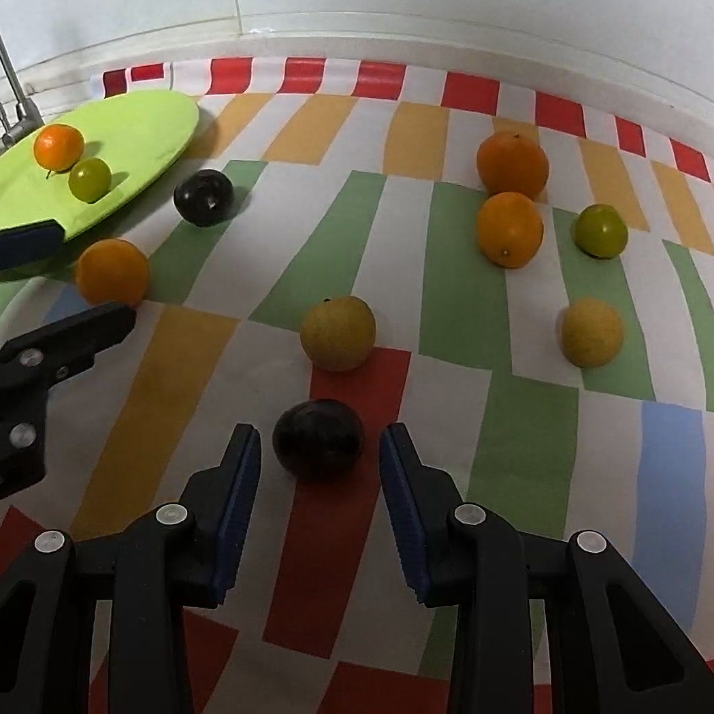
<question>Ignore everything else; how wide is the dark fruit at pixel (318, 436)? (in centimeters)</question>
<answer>2.7 cm.</answer>
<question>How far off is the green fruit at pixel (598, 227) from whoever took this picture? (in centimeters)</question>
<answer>17.0 cm.</answer>
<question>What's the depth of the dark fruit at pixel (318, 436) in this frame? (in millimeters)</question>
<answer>120 mm.</answer>
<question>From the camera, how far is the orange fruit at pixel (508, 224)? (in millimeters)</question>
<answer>165 mm.</answer>
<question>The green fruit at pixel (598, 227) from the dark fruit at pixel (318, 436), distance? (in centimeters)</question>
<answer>16.7 cm.</answer>
